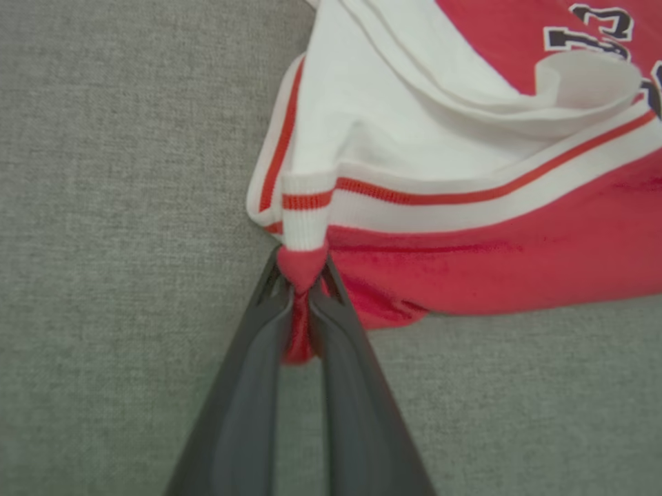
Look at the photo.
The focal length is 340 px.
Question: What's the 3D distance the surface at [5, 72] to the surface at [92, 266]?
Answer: Straight line: 0.071 m.

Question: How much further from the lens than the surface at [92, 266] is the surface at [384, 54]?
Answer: 0.024 m behind.

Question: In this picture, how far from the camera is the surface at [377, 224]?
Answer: The surface at [377, 224] sits about 0.102 m away.

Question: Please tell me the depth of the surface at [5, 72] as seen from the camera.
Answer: Depth: 0.090 m.

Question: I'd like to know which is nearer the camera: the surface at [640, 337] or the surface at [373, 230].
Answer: the surface at [373, 230]

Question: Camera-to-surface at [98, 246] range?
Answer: The depth is 0.087 m.

